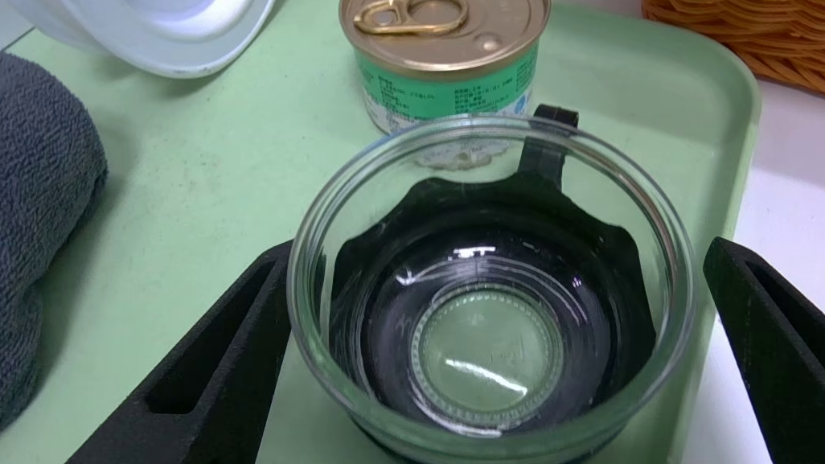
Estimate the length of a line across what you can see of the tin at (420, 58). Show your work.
Physical size ≈ 5.5 cm
Edges: (356, 58), (536, 58)
Size in pixels = 536 - 356 = 180 px
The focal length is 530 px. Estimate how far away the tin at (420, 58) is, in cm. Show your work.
Depth = focal length * physical size / size in pixels = 530 * 5.5 / 180 = 16.2 cm
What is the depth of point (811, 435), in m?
0.08
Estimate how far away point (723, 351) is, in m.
0.16
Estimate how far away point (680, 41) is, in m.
0.19
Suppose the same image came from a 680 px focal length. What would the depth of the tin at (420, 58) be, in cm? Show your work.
Depth = focal length * physical size / size in pixels = 680 * 5.5 / 180 = 20.8 cm
